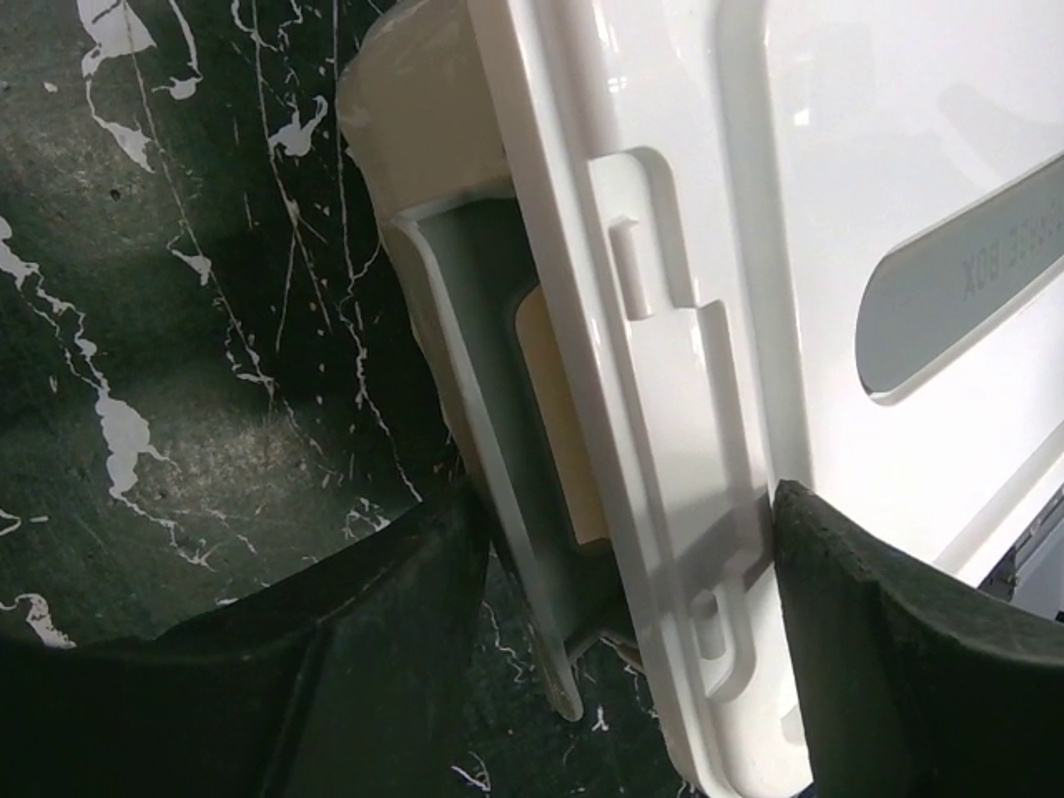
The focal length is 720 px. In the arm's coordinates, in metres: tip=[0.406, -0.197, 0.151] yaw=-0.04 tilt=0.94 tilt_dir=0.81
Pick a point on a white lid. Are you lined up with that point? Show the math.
White lid: pixel (852, 286)
Spot straight below the gripper: (628, 491)
Gap right in the picture: about 0.036 m
Gap up in the picture: about 0.042 m
Picture right, in the arm's axes = (cos(yaw), sin(yaw)) = (cos(-0.04), sin(-0.04)) = (0.999, -0.040)
Picture up, in the arm's axes = (-sin(yaw), cos(yaw)) = (0.040, 0.999)
Move = gap right * picture right + gap up * picture up = 0.036 * (0.999, -0.040) + 0.042 * (0.040, 0.999) = (0.038, 0.041) m
Goal = tip + move = (0.406, -0.197) + (0.038, 0.041) = (0.444, -0.156) m
Distance to move = sqrt(0.038^2 + 0.041^2) = 0.056 m
Lined up (within 0.02 m)? 0.056 >= 0.02, so no
